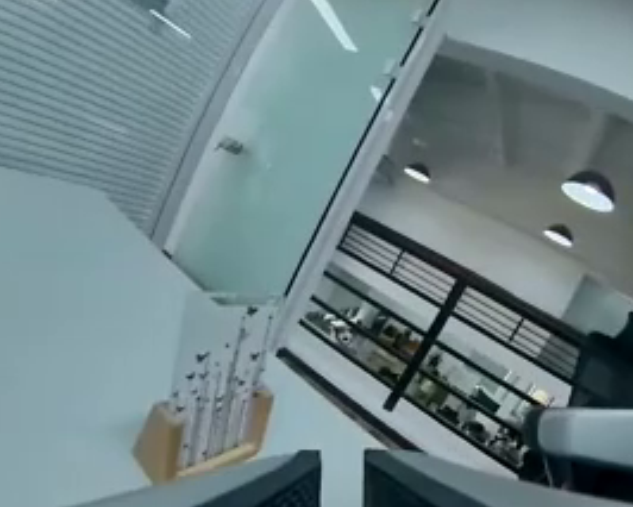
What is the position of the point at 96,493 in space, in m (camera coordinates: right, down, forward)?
(-0.151, 0.156, 0.194)

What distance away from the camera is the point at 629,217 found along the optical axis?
4379 mm

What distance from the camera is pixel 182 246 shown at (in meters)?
2.443

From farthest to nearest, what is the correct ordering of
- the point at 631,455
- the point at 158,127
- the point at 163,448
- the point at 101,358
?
the point at 158,127
the point at 101,358
the point at 163,448
the point at 631,455

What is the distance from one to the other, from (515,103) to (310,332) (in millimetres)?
3988

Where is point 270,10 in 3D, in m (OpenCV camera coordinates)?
(-0.156, -0.751, 1.011)

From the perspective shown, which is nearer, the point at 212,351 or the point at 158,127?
the point at 212,351

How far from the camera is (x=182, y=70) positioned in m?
0.932

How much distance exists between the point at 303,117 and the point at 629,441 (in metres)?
2.117

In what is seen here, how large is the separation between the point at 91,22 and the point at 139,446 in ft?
2.943

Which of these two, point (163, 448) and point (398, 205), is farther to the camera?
point (398, 205)

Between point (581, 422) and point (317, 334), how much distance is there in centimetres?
236.5

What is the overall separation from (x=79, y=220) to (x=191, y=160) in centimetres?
53.7

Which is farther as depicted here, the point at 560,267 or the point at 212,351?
the point at 560,267

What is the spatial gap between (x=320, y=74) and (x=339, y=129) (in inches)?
15.13

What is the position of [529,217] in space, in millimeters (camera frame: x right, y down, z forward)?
(3325, -603, 5060)

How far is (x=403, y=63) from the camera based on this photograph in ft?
5.857

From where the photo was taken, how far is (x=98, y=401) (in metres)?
0.273

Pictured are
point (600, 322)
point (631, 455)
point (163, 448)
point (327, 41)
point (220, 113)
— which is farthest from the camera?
point (600, 322)

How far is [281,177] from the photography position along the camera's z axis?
6.815 feet

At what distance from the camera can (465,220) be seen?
5.619 m

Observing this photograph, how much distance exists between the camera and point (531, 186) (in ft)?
16.585

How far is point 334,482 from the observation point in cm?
30.7
